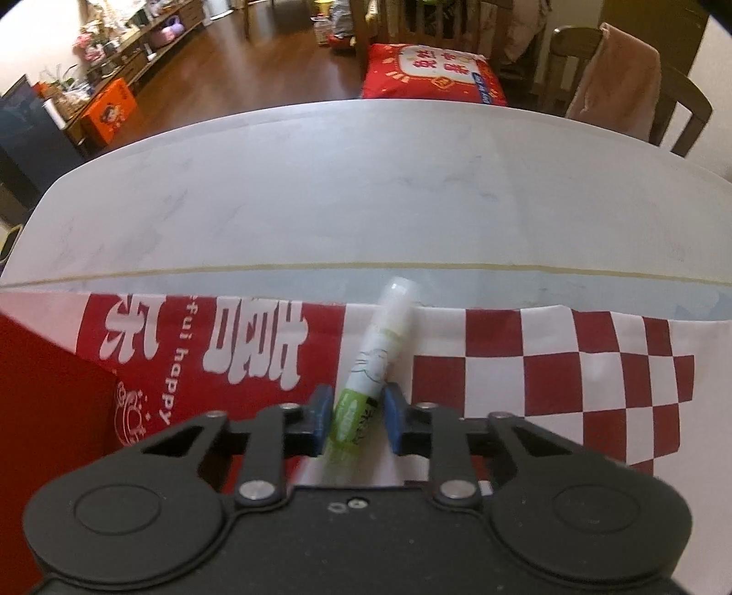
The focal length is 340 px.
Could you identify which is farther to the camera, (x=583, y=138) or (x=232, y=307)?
(x=583, y=138)

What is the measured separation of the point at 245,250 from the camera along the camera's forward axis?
0.216 meters

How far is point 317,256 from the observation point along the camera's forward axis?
0.208 meters

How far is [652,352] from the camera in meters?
0.157

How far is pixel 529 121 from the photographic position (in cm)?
25.0

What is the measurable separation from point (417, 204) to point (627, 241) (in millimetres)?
166

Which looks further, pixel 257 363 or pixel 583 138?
pixel 583 138

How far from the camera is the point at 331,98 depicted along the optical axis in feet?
4.898

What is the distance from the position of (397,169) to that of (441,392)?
16.0 cm

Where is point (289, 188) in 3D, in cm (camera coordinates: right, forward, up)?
(-5.1, 23.5, 9.1)

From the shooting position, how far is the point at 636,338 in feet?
0.520

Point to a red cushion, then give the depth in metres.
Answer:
[435,73], 0.610 metres

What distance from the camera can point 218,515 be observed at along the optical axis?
47mm

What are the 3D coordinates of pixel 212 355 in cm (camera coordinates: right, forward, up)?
(-8.6, 18.6, -2.5)

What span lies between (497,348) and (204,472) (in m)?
0.154

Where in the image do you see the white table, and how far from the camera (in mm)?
(320,192), 230 mm

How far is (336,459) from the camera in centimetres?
13.2

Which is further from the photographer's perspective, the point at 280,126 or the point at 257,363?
the point at 280,126

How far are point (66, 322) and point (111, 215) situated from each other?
0.368 ft
